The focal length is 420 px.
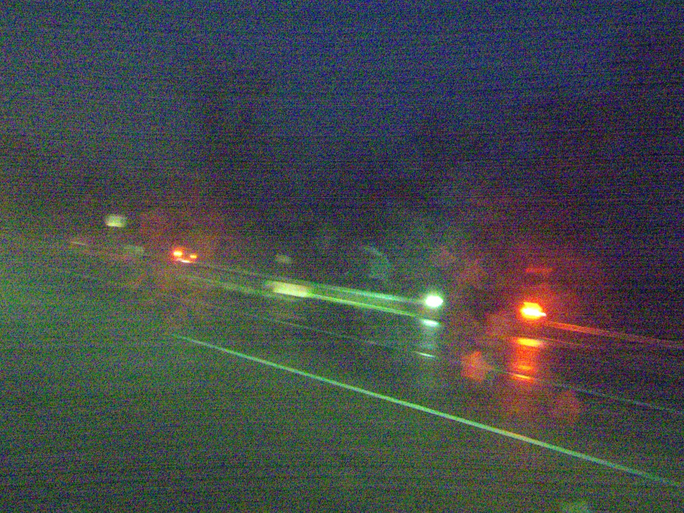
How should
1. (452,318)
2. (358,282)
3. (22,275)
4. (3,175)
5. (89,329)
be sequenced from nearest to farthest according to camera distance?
(89,329)
(22,275)
(452,318)
(3,175)
(358,282)

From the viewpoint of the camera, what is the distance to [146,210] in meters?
27.3

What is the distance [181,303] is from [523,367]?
8610mm

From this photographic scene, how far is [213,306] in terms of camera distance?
12.0m

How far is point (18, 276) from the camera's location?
12.6 meters

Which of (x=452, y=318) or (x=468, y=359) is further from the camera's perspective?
(x=452, y=318)

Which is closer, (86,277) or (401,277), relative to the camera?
(86,277)

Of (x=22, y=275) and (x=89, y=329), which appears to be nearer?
(x=89, y=329)

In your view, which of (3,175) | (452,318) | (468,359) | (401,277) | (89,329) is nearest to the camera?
(89,329)

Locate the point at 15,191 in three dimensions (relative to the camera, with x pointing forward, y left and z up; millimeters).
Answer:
(29982, 24020, 4594)

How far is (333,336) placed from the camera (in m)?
9.80

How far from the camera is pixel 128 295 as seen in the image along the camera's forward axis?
11.8 metres

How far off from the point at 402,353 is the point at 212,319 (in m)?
4.44

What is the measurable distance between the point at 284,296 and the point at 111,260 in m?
16.8

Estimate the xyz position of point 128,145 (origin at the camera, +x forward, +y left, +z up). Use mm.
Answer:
(26310, 13555, 6752)

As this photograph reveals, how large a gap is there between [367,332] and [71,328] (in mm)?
6040

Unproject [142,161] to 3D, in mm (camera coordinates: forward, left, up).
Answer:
(26813, 12882, 5884)

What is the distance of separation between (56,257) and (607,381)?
23.9 m

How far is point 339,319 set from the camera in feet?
43.7

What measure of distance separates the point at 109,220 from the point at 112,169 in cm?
311

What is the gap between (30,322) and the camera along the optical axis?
6662mm

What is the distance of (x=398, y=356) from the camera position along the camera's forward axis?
842cm

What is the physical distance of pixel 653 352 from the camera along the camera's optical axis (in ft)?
68.7
